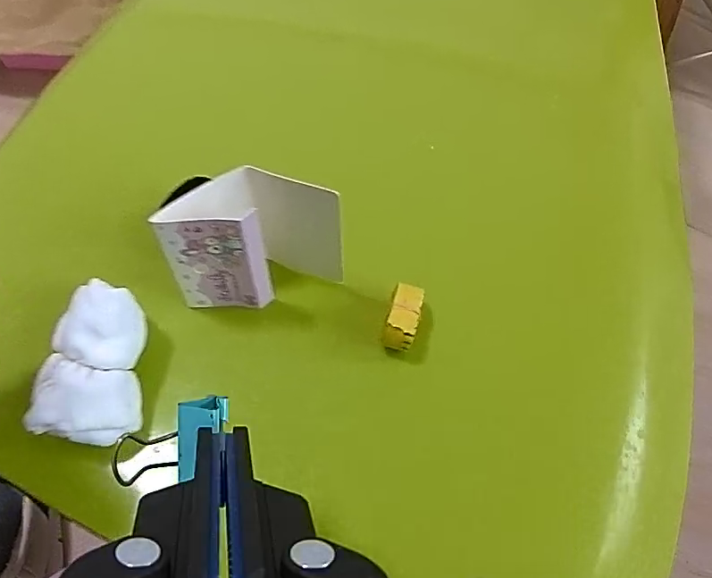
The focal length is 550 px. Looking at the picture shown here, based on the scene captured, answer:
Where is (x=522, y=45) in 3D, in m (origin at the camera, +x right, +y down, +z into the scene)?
(0.134, -0.179, 0.374)

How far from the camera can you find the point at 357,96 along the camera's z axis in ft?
1.087

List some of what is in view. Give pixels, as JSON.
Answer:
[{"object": "teal binder clip", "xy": [190, 430]}]

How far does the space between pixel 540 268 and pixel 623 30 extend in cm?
28.8

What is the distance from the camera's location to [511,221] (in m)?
0.284

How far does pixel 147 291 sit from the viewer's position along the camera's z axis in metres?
0.252

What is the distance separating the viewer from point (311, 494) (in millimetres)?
206

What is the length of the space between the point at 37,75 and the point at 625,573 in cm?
125.8

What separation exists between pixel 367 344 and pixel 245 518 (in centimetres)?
15.7

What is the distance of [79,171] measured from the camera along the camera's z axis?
0.297 meters

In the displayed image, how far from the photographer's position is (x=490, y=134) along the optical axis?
0.318 metres

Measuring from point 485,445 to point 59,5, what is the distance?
84.8cm

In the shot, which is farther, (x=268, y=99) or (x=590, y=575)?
(x=268, y=99)

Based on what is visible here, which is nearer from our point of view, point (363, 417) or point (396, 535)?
point (396, 535)

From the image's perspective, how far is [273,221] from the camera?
23.0 centimetres

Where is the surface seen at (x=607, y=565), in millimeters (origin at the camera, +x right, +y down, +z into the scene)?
(115, 112, 196)

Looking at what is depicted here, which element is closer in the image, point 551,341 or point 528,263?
point 551,341

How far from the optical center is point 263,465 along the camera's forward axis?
21.1cm
